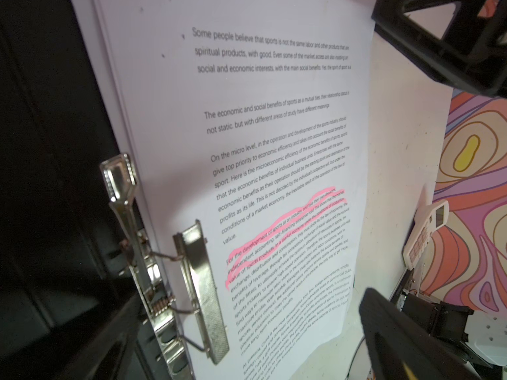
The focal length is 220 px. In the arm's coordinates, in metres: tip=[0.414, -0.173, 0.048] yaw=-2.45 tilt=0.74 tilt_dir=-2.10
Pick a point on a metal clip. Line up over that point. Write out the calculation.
Metal clip: at (200, 286)
Spot straight below the gripper: (203, 269)
Error right in the picture: about -0.014 m
Error up in the picture: about 0.010 m (measured in the arm's xy plane; from this camera angle, the point appears below the landing spot)
Picture right, in the arm's axes = (cos(yaw), sin(yaw)) = (cos(-2.45), sin(-2.45)) = (-0.770, -0.638)
Picture up, in the arm's axes = (-sin(yaw), cos(yaw)) = (0.638, -0.770)
Move = error right * picture right + error up * picture up = -0.014 * (-0.770, -0.638) + 0.010 * (0.638, -0.770) = (0.017, 0.001) m
Target = tip + move = (0.414, -0.173) + (0.017, 0.001) = (0.431, -0.172) m
Distance to move = sqrt(0.017^2 + 0.001^2) = 0.017 m
Lined up to begin with (within 0.02 m)? 0.017 < 0.02, so yes
